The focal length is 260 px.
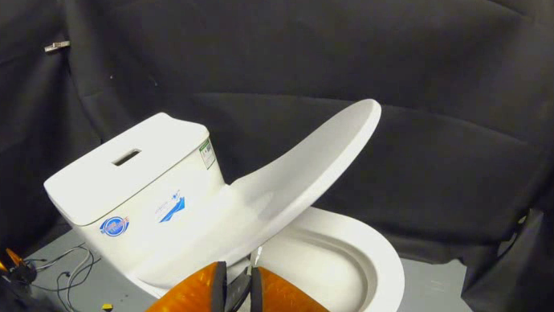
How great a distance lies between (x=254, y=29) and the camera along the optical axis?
1.975ft

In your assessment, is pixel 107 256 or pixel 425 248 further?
pixel 425 248

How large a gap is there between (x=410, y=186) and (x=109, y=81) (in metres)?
1.217

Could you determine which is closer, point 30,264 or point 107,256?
point 107,256

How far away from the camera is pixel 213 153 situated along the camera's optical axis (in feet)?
1.988

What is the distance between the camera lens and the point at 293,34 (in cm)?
58.0

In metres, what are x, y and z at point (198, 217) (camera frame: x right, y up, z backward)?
(-0.166, -0.152, -0.533)

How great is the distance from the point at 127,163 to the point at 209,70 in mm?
419

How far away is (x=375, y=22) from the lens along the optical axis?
0.494 meters

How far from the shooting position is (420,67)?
1.679ft

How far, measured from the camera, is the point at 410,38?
0.482 metres

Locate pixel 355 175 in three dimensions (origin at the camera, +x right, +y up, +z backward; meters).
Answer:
(0.227, -0.063, -0.737)

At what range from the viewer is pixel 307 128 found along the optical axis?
71.1 centimetres

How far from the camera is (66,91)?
87.0cm

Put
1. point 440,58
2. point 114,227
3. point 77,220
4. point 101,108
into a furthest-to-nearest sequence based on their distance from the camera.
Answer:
point 101,108
point 440,58
point 114,227
point 77,220

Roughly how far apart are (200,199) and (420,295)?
710 mm

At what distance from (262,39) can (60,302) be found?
1.415 m

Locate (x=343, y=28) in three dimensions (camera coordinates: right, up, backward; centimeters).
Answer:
(16.3, 33.4, -53.0)

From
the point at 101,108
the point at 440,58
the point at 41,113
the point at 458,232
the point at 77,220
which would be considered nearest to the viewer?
the point at 77,220

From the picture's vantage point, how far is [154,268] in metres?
0.406

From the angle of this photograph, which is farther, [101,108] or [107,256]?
[101,108]

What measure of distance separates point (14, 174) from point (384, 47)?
143.8cm

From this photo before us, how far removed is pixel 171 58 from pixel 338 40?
521 millimetres
